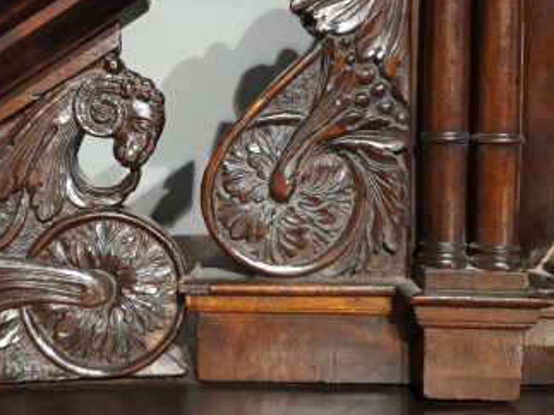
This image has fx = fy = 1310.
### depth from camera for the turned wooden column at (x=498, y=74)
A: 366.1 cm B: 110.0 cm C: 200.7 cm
B

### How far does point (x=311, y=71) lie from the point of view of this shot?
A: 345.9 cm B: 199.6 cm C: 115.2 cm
C

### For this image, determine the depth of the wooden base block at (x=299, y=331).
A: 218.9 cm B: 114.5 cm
B

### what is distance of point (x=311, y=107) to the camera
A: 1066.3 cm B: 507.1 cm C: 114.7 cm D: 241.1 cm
C

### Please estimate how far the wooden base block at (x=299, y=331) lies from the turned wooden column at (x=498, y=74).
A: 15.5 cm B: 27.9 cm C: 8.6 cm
B

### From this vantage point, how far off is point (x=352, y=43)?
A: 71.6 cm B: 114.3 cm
B

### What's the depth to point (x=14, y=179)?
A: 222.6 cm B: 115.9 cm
B

